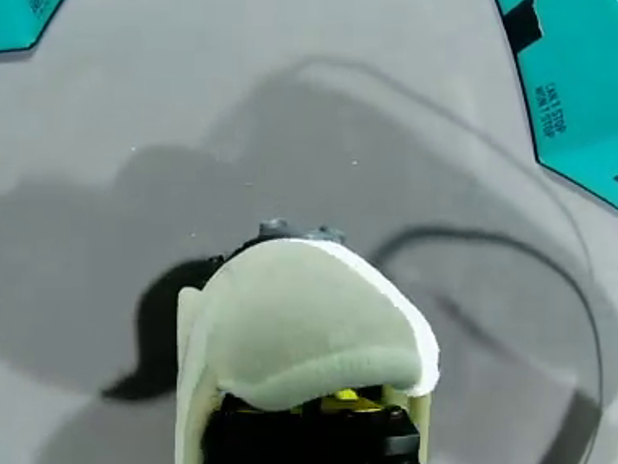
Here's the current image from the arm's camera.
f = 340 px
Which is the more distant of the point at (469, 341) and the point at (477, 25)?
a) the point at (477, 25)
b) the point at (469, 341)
a)
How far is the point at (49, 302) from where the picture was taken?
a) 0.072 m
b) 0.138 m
b)
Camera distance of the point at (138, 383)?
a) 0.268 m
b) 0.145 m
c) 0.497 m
b)
